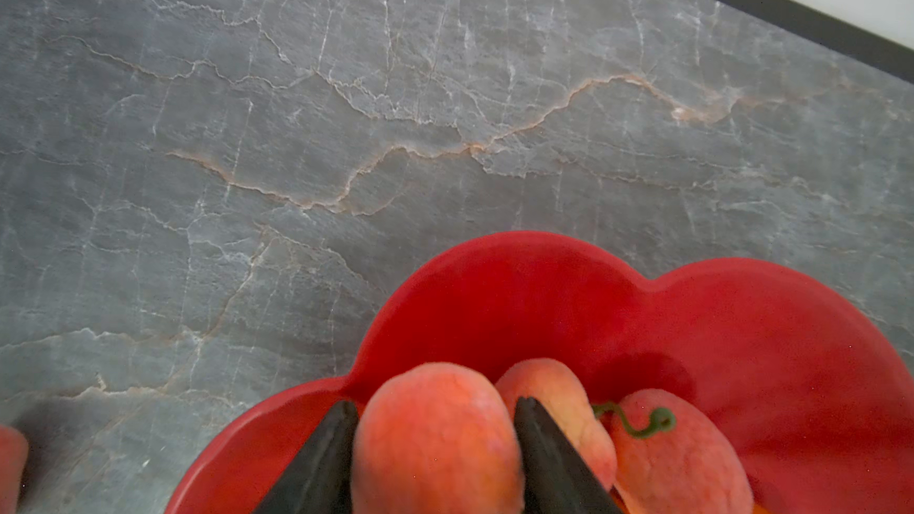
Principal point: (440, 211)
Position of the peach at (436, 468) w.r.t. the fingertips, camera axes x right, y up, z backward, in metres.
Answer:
(0.002, 0.004, 0.025)
